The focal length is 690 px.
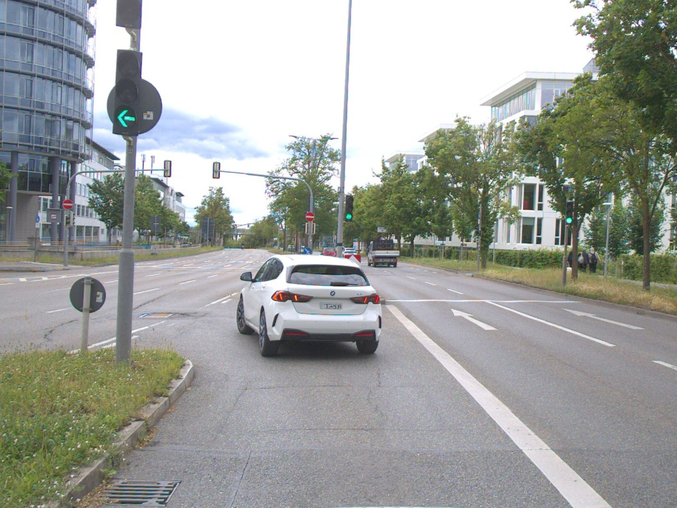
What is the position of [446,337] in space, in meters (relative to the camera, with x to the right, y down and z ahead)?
(2.03, 1.50, 12.96)

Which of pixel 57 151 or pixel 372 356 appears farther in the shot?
pixel 57 151

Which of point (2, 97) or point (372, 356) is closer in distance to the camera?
point (372, 356)

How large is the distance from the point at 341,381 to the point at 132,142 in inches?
144

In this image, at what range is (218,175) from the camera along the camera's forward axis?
43444 mm

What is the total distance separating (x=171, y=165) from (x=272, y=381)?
36.3 m

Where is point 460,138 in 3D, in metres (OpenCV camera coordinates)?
(8.42, -7.58, 47.50)

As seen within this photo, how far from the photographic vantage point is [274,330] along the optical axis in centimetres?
967

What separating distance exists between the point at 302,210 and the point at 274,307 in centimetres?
4016

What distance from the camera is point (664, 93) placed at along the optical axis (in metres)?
18.8

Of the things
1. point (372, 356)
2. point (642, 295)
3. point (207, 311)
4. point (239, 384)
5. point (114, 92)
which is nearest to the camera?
point (114, 92)

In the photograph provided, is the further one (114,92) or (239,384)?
(239,384)

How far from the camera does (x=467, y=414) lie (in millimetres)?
6751

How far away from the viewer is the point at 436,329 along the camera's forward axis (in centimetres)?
1411

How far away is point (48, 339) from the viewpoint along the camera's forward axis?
39.9ft

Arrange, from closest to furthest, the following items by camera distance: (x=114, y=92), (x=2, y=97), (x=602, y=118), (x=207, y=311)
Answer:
(x=114, y=92) → (x=207, y=311) → (x=602, y=118) → (x=2, y=97)

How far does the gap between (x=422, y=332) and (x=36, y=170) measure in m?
71.4

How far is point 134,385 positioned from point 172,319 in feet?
28.8

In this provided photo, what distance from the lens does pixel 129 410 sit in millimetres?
6008

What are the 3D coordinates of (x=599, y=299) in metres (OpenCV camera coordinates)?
(8.02, 1.35, 21.00)

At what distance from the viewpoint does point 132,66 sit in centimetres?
739

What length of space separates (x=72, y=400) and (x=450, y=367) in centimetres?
518

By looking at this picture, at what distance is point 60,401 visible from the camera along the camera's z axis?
615 centimetres
